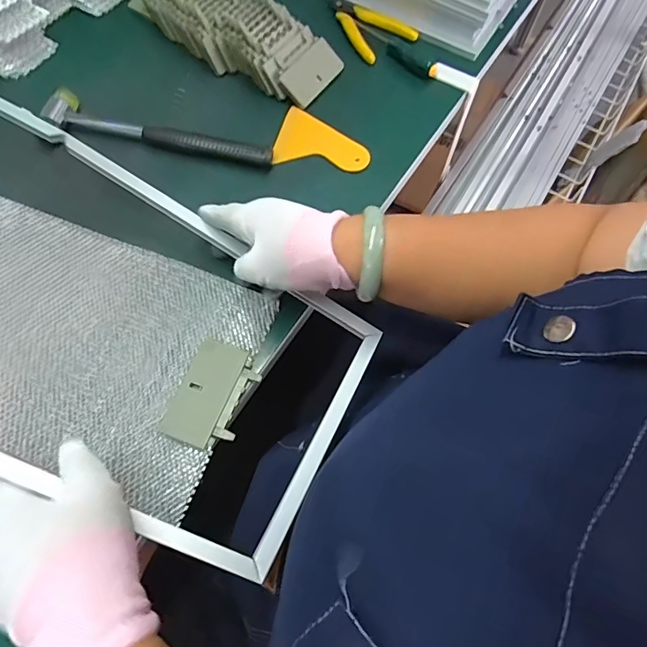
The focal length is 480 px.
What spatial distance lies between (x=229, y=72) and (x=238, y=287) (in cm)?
28.1

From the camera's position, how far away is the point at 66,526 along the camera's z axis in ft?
0.849

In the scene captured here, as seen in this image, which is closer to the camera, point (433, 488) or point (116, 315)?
point (433, 488)

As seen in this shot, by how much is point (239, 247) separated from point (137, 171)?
0.176 m

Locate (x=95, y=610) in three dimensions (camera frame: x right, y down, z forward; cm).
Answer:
(-11.2, 14.1, 23.7)

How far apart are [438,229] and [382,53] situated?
1.079 feet

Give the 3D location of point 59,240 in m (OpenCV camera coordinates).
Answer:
(-0.241, -0.076, 0.440)

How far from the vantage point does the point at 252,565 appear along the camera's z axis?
0.313 m

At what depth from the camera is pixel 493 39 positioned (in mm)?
614

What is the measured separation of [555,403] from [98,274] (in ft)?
1.257

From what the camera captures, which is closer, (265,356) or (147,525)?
(147,525)

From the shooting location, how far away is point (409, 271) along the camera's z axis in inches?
14.33

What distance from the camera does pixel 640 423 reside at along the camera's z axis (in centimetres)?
17.5

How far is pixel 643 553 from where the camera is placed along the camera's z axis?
14.8 cm

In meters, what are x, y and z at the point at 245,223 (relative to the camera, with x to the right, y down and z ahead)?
(-0.061, -0.078, 0.379)

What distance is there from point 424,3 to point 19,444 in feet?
2.045

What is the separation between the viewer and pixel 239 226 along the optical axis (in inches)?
15.06

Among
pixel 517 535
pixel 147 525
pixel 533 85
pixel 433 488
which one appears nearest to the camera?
pixel 517 535

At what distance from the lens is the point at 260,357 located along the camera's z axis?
0.408m

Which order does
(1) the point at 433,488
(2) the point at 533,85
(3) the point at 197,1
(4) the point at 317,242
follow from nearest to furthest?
1. (1) the point at 433,488
2. (4) the point at 317,242
3. (3) the point at 197,1
4. (2) the point at 533,85

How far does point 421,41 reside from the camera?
58.7 cm

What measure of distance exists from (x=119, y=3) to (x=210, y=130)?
0.217 meters

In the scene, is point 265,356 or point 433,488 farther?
point 265,356
